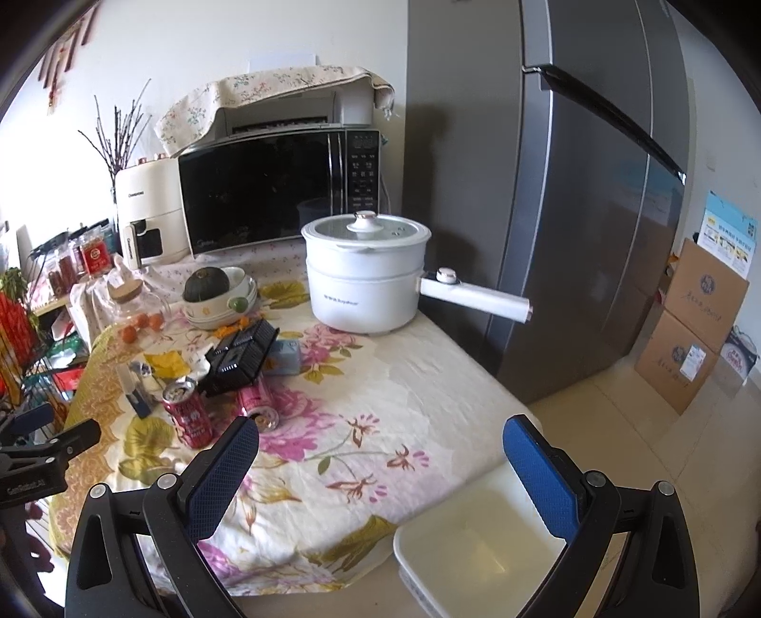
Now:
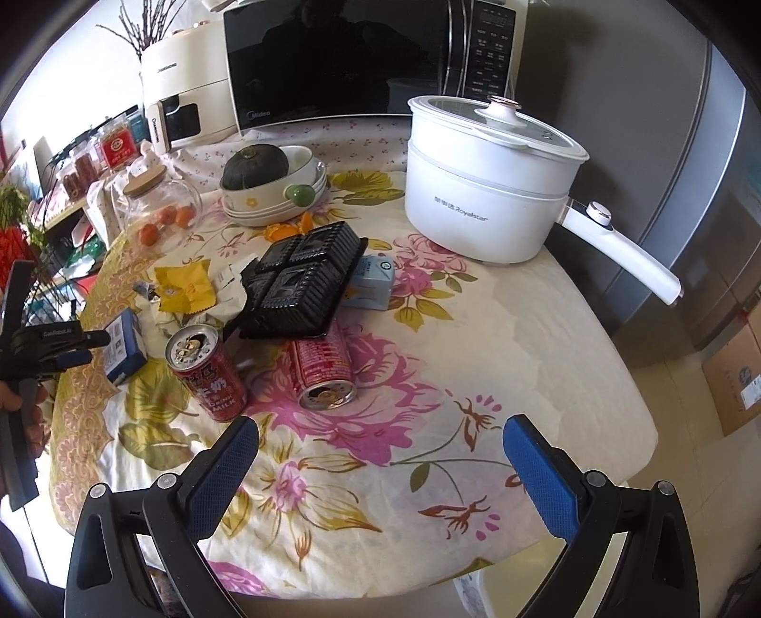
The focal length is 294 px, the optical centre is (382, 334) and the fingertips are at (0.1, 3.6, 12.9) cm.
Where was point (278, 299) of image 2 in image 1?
[227, 365]
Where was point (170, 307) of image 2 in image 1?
[162, 374]
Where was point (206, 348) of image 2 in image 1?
[188, 392]
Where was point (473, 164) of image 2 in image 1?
[341, 268]
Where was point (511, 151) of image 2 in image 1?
[361, 254]
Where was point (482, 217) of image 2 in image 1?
[355, 303]
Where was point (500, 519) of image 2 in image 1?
[387, 488]
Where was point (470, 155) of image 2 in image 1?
[338, 263]
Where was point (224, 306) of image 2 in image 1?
[196, 372]
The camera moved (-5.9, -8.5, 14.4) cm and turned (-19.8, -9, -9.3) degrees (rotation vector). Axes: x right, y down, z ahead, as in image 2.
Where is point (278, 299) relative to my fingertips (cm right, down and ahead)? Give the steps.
In image 1: (227, 365)
Lens distortion: large, but it mostly cancels out here
Corrected for the turn = (227, 365) rotated by (19.8, 9, 9.3) degrees = (283, 242)
Disparity in y = 242 - 299 = -57 px
Pixels from centre = 242 - 334 = -92 px
Depth = (focal length * move down - pixels from centre * move ahead) / disparity = (294 * (-8.5) - (-92) * 14.4) / (-57) = (-2499 - (-1324.8)) / (-57) = -1174.2 / (-57) = 20.6 cm
Right of the camera: about -7.7 cm
Down from the camera: about -2.6 cm
From the fingertips = (right, down, depth) - fingertips = (-7.7, -2.6, 20.6) - (0.1, 3.6, 12.9) = (-7.8, -6.2, 7.7) cm
Would closing now pinch that exact spot? no
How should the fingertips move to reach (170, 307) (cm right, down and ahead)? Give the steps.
In image 1: (162, 374)
Lens distortion: too large to triangulate
Depth by eye: about 20.7 cm
Right of the camera: about -18.5 cm
Down from the camera: about -2.4 cm
From the fingertips = (right, down, depth) - fingertips = (-18.5, -2.4, 20.7) - (0.1, 3.6, 12.9) = (-18.6, -6.0, 7.8) cm
Would closing now pinch that exact spot? no
